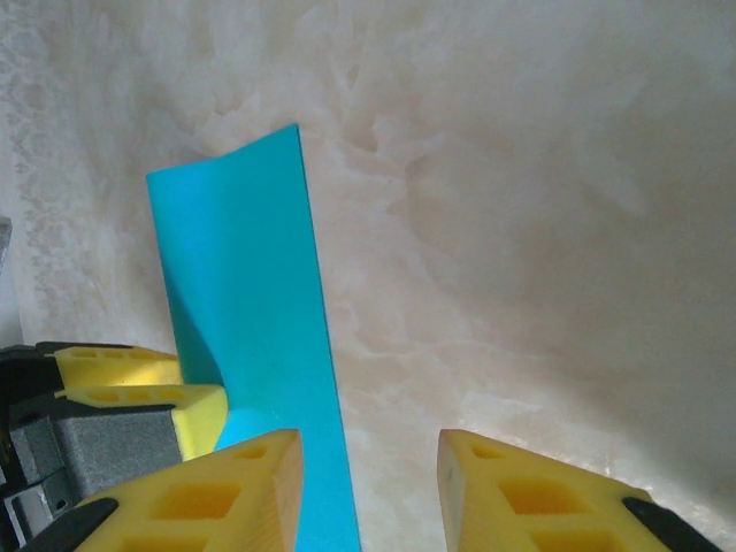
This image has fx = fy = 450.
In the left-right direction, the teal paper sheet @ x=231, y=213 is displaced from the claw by 5.5cm to the left.
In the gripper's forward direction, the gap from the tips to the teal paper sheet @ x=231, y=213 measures 10.7cm.
